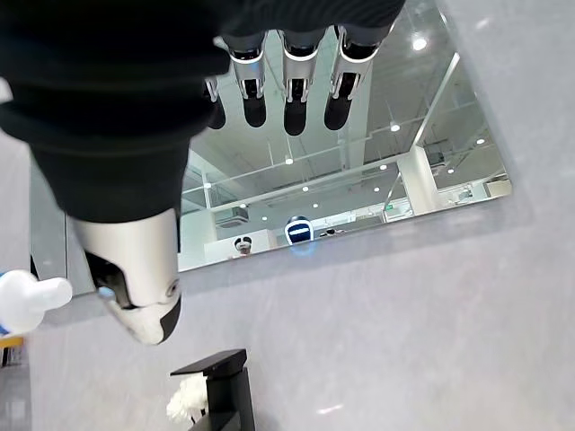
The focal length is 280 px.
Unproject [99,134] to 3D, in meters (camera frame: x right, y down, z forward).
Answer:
(-0.026, -0.015, 0.043)

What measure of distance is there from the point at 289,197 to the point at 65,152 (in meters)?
0.42

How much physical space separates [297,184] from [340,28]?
37.9 centimetres

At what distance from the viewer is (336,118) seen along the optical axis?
18.0cm

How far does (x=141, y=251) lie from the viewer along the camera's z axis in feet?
0.20

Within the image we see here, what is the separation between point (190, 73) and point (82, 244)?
1.63 inches

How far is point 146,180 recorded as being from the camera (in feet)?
0.17

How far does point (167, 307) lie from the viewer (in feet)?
0.25

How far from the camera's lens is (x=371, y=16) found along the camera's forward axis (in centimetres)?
6.3

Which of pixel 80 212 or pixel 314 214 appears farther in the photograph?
pixel 314 214

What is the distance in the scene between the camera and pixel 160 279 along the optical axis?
0.07 m

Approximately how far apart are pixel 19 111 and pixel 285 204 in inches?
16.41

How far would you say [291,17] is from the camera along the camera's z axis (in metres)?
0.06

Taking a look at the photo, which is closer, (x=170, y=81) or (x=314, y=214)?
(x=170, y=81)

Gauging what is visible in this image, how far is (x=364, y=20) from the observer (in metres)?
0.07

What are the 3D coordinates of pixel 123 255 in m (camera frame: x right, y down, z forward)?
(-0.031, 0.005, 0.060)

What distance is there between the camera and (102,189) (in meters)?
0.05

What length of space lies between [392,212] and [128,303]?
15.23 inches

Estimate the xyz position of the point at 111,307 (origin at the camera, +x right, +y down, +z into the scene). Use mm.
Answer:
(-39, 19, 70)

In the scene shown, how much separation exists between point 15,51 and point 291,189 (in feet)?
1.44
